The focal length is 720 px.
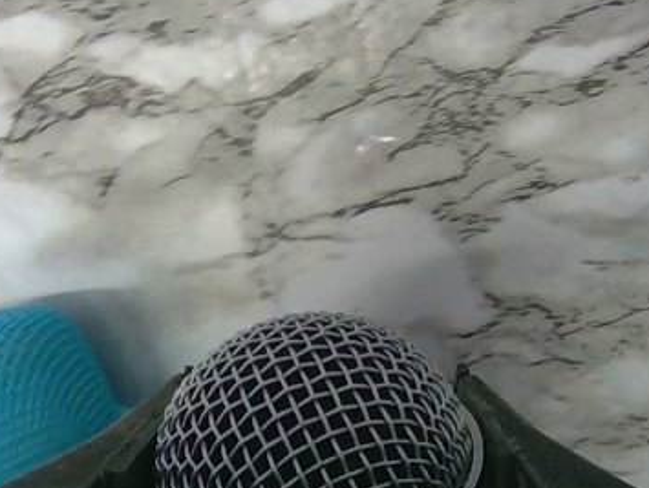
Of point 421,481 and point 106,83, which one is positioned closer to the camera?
point 421,481

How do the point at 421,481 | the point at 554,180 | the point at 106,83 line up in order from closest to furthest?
the point at 421,481 < the point at 554,180 < the point at 106,83

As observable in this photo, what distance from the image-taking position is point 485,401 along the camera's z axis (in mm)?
123

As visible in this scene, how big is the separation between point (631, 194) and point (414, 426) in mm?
61

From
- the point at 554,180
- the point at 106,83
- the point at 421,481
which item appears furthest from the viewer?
the point at 106,83

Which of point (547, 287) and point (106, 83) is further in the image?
point (106, 83)

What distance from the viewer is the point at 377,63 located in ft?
0.456

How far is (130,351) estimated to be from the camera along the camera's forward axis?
175 millimetres

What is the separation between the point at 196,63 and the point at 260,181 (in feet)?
0.089

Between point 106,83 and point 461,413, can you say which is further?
point 106,83

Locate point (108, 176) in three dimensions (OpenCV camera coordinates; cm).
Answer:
(-4.8, -1.5, 16.5)

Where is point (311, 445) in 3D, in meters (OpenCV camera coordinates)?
(-0.002, 0.028, 0.100)

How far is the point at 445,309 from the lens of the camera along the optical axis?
0.480 feet

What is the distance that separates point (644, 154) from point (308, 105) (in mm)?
64

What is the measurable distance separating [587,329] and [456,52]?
59 millimetres

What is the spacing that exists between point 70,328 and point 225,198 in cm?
4.5

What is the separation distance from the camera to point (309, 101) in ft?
0.476

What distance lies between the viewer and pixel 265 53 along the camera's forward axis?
0.146 meters

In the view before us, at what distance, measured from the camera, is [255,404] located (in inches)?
4.17

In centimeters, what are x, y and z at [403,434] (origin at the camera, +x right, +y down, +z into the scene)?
(1.2, 2.8, 10.3)

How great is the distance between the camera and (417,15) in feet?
0.441

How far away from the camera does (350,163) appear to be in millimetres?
146
